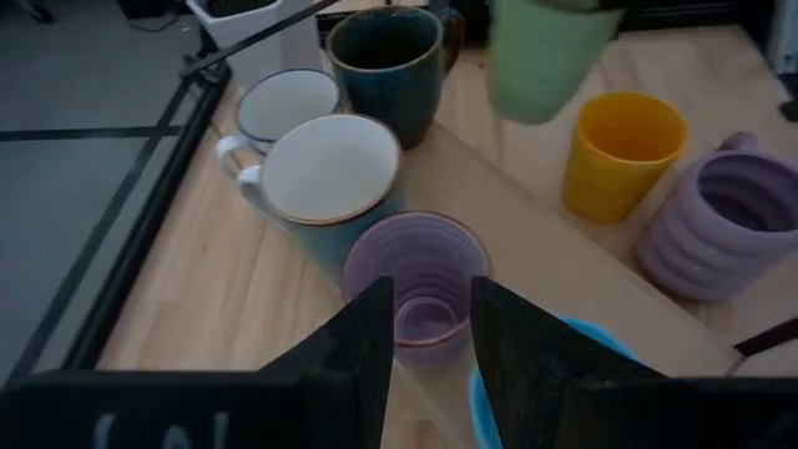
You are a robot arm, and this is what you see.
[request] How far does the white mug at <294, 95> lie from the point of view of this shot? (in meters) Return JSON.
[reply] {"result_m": 0.336}
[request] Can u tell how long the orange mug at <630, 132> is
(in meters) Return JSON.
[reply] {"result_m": 0.122}
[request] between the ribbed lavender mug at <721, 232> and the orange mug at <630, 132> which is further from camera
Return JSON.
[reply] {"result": "orange mug"}
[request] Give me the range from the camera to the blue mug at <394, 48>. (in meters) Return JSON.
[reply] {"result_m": 0.370}
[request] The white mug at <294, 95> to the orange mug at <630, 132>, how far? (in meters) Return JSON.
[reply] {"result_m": 0.310}
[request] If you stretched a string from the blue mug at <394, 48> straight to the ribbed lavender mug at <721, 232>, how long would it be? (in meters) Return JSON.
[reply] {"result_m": 0.299}
